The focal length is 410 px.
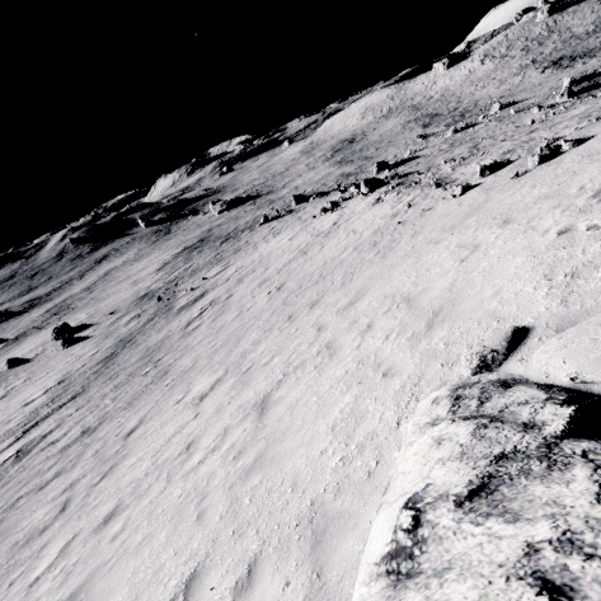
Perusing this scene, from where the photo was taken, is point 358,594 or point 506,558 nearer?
point 506,558

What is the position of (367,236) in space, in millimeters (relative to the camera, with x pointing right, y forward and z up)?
(2856, 17751, 2701)

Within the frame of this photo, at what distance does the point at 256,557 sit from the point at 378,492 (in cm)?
199

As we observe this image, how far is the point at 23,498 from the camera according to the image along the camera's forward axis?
473 inches

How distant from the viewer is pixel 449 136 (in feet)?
159

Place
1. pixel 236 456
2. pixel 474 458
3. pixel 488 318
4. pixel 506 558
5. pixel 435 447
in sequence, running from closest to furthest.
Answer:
1. pixel 506 558
2. pixel 474 458
3. pixel 435 447
4. pixel 488 318
5. pixel 236 456

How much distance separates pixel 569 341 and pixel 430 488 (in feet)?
9.42

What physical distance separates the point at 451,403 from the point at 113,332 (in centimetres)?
2754

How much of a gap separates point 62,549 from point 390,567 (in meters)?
9.02

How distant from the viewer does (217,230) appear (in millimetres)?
58579

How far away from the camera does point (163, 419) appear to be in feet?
39.5

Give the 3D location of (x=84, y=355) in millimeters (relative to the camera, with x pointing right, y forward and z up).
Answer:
(-13950, 25507, -3541)

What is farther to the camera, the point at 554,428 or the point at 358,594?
the point at 554,428

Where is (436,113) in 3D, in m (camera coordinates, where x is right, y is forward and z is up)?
(23.20, 72.41, 31.98)

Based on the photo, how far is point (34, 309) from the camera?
61.8m

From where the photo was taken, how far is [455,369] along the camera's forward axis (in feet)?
20.5

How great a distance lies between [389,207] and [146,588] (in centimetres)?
1941

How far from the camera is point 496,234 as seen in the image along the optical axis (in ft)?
32.0

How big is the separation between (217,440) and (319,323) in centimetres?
444

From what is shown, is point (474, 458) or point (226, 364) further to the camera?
point (226, 364)

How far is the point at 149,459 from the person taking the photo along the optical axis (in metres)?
10.2

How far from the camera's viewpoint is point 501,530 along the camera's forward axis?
2637mm

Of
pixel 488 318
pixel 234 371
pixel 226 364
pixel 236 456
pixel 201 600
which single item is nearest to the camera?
pixel 201 600
